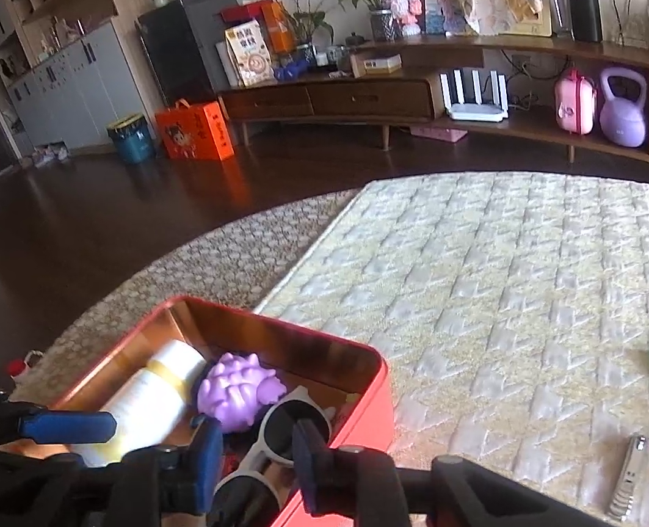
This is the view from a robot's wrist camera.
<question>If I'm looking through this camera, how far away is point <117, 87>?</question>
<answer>106.1 inches</answer>
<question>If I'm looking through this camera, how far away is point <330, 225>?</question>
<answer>20.0 inches</answer>
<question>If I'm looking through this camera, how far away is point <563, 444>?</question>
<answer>9.1 inches</answer>
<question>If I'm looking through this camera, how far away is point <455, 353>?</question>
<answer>12.3 inches</answer>
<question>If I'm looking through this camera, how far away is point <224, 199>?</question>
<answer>73.9 inches</answer>
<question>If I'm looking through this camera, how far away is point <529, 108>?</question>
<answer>64.9 inches</answer>
